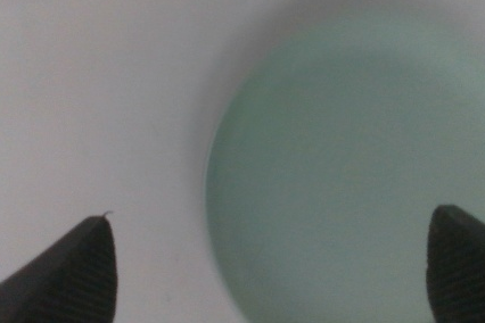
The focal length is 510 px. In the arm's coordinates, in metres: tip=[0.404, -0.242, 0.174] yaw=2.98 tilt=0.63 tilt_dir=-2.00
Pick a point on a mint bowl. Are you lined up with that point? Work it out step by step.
Mint bowl: pixel (372, 165)
Going straight down, the gripper lands at: (213, 242)
Error right in the image ≈ 0.089 m
Error up in the image ≈ 0.038 m
Image right, in the arm's axes = (cos(yaw), sin(yaw)) = (cos(2.98), sin(2.98)) = (-0.987, 0.161)
Image up, in the arm's axes = (-sin(yaw), cos(yaw)) = (-0.161, -0.987)
Move = error right × image right + error up × image up = 0.089 × (-0.987, 0.161) + 0.038 × (-0.161, -0.987) = (-0.094, -0.023) m
Goal = tip + move = (0.404, -0.242) + (-0.094, -0.023) = (0.310, -0.265) m
Length of the move = √((-0.094)² + (-0.023)²) = 0.097 m
Lined up (within 0.02 m)? 0.097 ≥ 0.02, so no
